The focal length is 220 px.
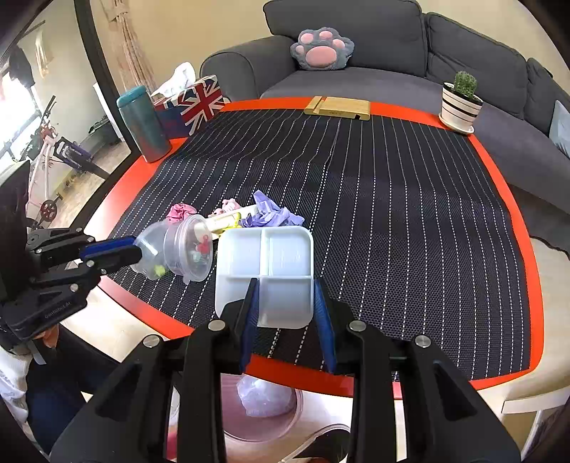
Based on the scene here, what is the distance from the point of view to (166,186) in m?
0.31

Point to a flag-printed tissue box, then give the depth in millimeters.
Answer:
(193,103), 390 millimeters

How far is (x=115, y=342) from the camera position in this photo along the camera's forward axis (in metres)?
0.62

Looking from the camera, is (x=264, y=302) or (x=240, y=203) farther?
(x=240, y=203)

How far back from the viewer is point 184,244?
17.0 cm

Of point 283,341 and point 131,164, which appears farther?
point 131,164

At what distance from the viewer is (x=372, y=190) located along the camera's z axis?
0.24m

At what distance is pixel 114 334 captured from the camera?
64.1cm

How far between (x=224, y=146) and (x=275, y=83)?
55.4cm

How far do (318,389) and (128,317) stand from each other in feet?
2.97

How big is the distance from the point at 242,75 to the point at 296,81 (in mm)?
212

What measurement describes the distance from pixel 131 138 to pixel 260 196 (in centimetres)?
163.7

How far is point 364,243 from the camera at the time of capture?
204mm

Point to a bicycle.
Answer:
(46,171)

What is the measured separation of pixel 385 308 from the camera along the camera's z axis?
0.16 metres

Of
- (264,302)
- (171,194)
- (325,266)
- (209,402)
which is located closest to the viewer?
(209,402)

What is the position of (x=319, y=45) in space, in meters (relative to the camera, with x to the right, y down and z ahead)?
(0.149, -0.797, 0.686)

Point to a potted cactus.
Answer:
[460, 101]

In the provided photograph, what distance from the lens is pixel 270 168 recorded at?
0.28 meters

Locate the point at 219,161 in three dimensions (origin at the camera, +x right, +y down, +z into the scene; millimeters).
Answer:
(-99, -105, 310)
